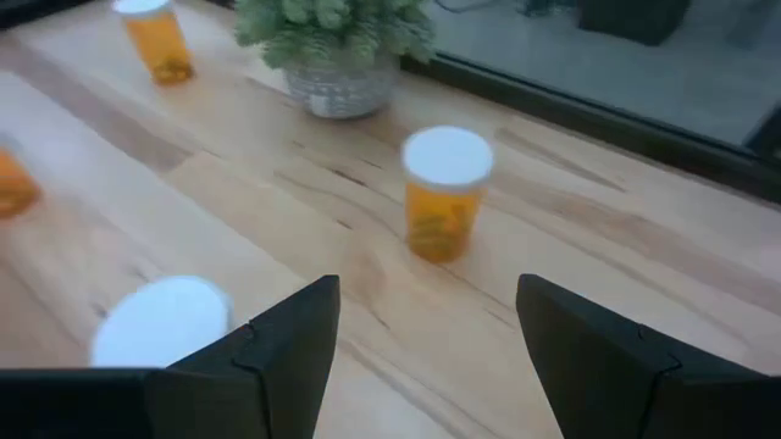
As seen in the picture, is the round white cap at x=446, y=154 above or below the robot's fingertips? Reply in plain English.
The round white cap at x=446, y=154 appears above the robot's fingertips in the picture.
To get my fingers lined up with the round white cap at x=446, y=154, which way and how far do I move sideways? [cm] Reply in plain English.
The side offset from the fingertips to the round white cap at x=446, y=154 works out to 1.5 cm to the right.
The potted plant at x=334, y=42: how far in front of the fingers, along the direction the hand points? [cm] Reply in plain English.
The axial distance from the jaws to the potted plant at x=334, y=42 is 17.8 cm.
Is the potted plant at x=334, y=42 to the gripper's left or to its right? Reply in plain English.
To grasp the potted plant at x=334, y=42, the jaws have to slide left.
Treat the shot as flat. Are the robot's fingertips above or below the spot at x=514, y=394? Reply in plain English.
In the shot, the robot's fingertips are above the spot at x=514, y=394.
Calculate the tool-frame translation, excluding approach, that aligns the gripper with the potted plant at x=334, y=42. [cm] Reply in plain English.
To line the gripper up with the potted plant at x=334, y=42 in its own frame, it should move 4.8 cm to the left and 7.5 cm up.
